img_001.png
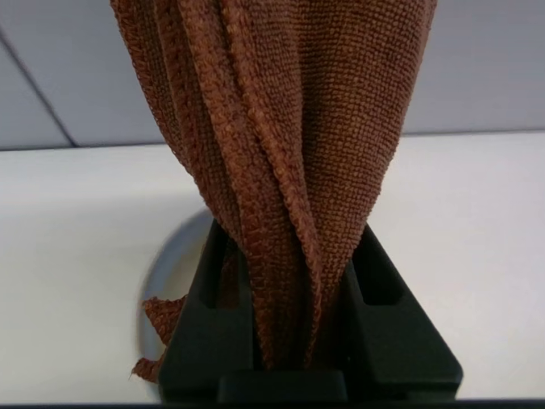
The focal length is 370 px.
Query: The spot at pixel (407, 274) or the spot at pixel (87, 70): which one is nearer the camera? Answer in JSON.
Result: {"result": "spot at pixel (87, 70)"}
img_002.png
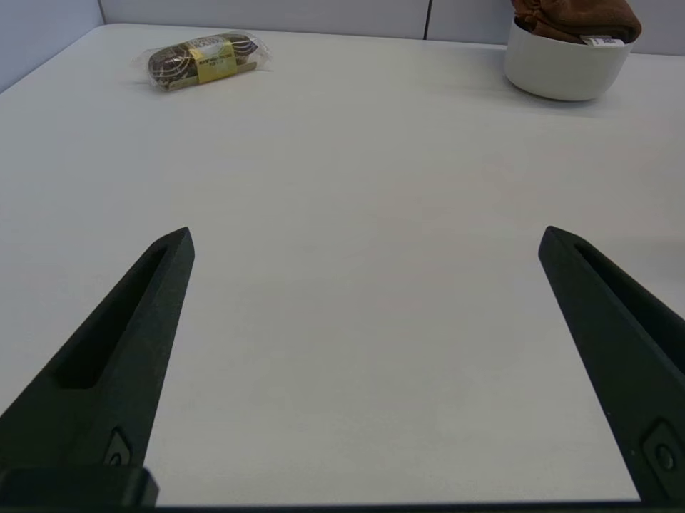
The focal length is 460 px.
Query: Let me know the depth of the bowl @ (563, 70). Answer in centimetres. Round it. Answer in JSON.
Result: {"result_cm": 42}
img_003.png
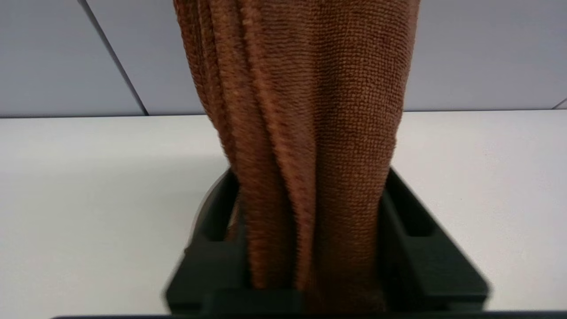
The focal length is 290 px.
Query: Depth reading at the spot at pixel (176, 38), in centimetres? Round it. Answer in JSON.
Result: {"result_cm": 20}
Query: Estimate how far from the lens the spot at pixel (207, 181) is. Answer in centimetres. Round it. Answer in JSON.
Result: {"result_cm": 25}
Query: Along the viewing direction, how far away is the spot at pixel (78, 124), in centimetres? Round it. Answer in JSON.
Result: {"result_cm": 27}
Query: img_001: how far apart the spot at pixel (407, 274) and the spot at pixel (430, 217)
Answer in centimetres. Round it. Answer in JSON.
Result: {"result_cm": 5}
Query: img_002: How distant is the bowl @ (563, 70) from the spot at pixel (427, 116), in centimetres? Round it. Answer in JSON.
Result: {"result_cm": 13}
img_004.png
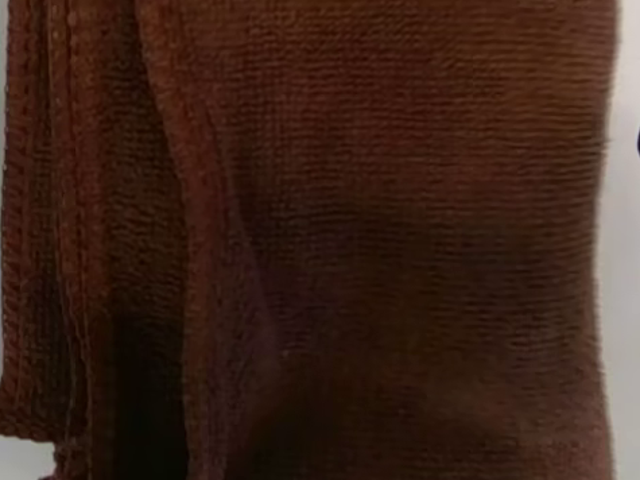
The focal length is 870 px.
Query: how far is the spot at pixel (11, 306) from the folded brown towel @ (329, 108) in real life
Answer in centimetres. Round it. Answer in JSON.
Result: {"result_cm": 6}
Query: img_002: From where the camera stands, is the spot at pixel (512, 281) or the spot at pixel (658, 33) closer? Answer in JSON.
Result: {"result": "spot at pixel (512, 281)"}
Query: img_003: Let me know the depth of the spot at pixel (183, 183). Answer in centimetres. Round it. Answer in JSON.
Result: {"result_cm": 25}
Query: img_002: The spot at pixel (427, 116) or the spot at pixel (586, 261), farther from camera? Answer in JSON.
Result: {"result": "spot at pixel (427, 116)"}
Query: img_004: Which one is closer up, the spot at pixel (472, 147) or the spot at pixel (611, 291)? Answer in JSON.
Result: {"result": "spot at pixel (472, 147)"}
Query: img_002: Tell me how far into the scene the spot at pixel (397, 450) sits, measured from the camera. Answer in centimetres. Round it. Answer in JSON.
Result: {"result_cm": 18}
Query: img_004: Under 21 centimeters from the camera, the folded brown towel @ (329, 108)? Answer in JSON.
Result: {"result": true}
